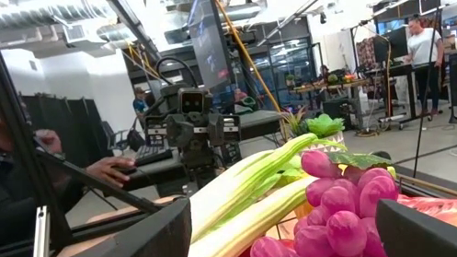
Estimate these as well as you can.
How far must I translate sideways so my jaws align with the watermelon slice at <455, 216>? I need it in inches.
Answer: 3.9 right
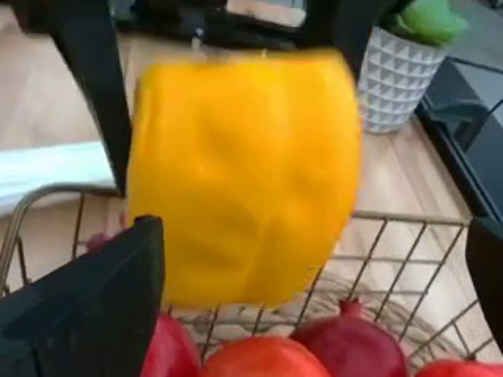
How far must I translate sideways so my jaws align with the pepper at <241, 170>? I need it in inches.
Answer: 0.8 left
